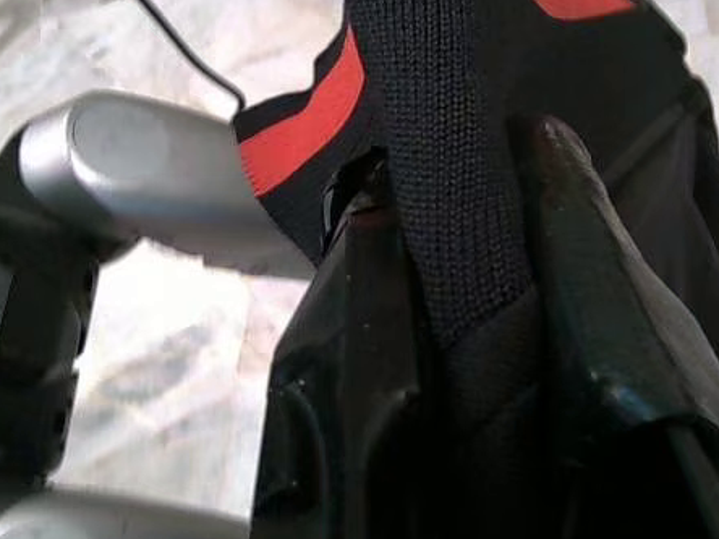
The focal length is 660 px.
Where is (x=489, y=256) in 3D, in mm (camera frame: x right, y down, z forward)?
(13, -1, 62)

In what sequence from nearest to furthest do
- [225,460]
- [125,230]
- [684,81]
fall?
[684,81] < [125,230] < [225,460]

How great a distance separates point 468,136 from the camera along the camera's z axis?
6.6 centimetres

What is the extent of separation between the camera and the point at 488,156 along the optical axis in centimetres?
6.6

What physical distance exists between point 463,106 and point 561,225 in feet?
0.052

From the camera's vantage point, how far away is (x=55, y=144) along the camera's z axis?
304mm

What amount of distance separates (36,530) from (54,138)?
0.168 m

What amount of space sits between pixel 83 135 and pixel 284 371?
0.928 feet

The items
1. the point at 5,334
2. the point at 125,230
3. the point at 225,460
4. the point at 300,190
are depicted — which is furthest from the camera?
the point at 225,460

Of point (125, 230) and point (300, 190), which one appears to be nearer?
point (300, 190)

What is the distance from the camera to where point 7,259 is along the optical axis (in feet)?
0.892

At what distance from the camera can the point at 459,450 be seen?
0.061m

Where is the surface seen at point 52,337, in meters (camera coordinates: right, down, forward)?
(-0.127, 0.028, 0.279)

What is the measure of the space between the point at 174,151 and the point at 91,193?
45 millimetres

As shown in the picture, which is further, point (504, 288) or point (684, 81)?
point (684, 81)

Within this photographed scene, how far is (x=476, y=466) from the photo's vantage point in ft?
0.198

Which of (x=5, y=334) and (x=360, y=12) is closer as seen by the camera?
(x=360, y=12)

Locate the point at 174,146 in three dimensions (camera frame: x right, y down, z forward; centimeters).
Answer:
(-9.2, -6.2, 33.0)

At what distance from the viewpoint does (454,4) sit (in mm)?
68

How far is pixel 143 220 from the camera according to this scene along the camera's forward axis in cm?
32.9

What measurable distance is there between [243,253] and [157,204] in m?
0.061

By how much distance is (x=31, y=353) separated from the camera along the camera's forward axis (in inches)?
10.53

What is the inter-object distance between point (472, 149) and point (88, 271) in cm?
29.6
